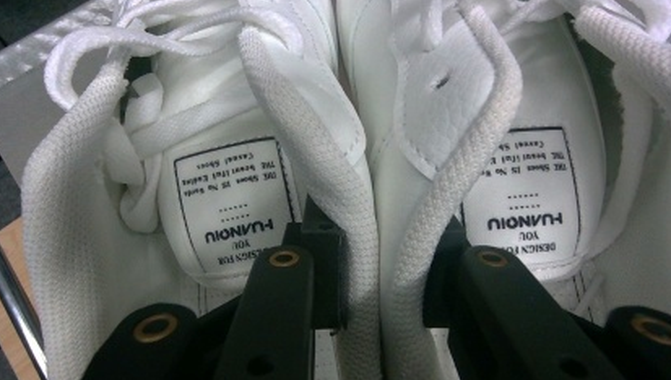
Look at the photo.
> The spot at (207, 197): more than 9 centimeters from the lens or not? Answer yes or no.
yes
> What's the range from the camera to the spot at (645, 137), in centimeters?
around 12.3 centimeters
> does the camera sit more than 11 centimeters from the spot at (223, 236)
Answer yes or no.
yes
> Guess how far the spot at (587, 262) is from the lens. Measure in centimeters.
around 15.4 centimeters
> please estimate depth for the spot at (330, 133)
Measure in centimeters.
around 8.9 centimeters
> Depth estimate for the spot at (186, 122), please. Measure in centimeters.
around 14.5 centimeters
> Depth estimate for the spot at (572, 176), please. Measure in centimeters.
around 14.5 centimeters
